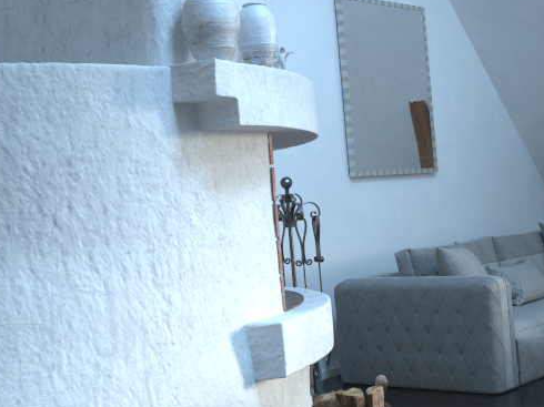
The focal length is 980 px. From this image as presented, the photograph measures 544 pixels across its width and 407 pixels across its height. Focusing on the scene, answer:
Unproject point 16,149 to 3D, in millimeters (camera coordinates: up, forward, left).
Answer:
(170, 3118, 797)

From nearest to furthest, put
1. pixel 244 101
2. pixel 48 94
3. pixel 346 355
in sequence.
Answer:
pixel 48 94 < pixel 244 101 < pixel 346 355

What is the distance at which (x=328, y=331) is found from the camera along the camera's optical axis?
4.07 m

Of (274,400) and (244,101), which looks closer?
(244,101)

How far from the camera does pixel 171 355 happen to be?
3.30m

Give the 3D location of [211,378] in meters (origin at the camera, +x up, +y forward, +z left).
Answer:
(-0.60, 3.41, 0.21)

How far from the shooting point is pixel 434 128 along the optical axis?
7.05 metres

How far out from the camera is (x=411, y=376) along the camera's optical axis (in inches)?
214

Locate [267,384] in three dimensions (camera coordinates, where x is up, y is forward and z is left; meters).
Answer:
(-0.68, 3.71, 0.02)

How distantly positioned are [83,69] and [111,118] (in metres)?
0.18

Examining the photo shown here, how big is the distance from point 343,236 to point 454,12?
2.18 m

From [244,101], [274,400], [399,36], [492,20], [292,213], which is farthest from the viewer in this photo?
[492,20]

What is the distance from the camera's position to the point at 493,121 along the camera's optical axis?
7645 millimetres

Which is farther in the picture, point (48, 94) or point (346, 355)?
point (346, 355)

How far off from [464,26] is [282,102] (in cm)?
406

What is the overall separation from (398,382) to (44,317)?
289 centimetres

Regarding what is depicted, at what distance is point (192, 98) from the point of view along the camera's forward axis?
11.1ft

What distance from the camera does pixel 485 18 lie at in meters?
7.25

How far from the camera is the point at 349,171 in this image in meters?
6.33

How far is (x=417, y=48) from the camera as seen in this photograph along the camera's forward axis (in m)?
6.91

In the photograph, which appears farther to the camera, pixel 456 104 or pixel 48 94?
pixel 456 104

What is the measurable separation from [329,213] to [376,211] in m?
0.49

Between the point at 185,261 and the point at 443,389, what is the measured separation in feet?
7.78
